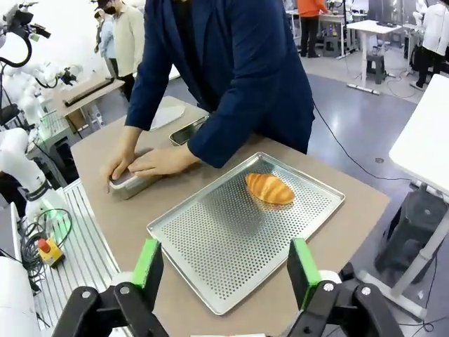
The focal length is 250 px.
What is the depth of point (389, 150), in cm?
200.5
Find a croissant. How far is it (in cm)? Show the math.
Position in the image: (267, 187)
Endpoints: (263, 200), (275, 176)
Apparent size = √((275 - 263)² + (200 - 176)²) = 27 px
Real size ≈ 6.5 cm
Depth = focal length × real size / apparent size = 250 × 6.5 / 27 = 60.2 cm
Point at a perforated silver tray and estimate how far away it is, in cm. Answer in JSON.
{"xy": [223, 238], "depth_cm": 56.7}
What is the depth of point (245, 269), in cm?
49.6
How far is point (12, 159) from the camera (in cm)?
71.2
